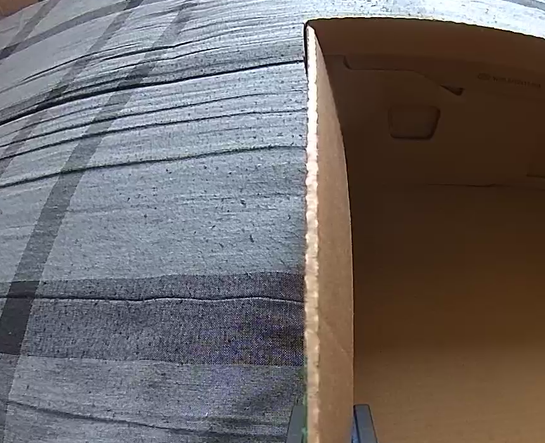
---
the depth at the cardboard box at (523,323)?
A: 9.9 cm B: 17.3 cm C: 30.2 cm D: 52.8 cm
B
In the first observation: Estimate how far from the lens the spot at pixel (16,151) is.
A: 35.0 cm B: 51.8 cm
A
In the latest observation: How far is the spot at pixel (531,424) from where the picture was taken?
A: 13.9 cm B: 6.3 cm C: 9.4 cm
A
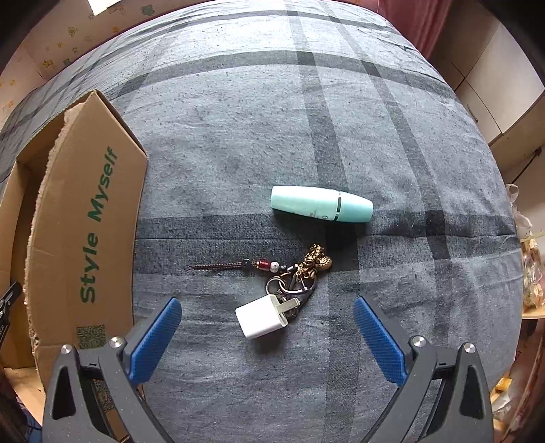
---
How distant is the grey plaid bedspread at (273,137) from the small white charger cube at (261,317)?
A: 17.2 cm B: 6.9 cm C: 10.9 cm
A
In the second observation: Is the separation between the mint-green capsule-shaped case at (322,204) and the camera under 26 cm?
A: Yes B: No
A
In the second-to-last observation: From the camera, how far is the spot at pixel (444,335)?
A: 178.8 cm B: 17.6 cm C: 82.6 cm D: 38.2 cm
B
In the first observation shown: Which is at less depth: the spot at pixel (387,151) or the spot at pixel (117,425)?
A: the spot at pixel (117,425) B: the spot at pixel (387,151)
A
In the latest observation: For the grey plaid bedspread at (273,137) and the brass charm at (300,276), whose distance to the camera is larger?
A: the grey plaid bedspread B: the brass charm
A
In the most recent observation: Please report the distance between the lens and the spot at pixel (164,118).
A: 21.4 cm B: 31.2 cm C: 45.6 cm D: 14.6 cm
A
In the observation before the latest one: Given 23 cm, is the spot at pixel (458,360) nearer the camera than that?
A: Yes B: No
A
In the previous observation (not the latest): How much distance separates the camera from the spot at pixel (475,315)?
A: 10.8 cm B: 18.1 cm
B
